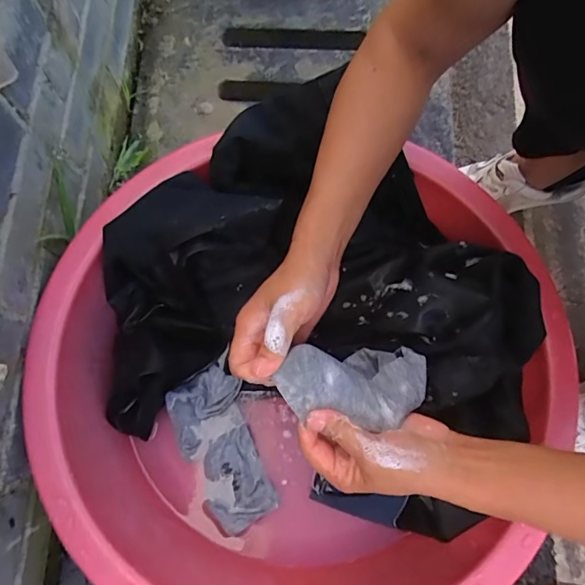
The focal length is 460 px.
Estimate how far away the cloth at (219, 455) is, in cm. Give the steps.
Opposite edges: (195, 374), (246, 530)
Physical size ≈ 19.1 cm
Size in the image = √((246 - 195)² + (530 - 374)²) = 164 px
Distance = focal length × physical size / size in the image = 460 × 19.1 / 164 = 53.6 cm
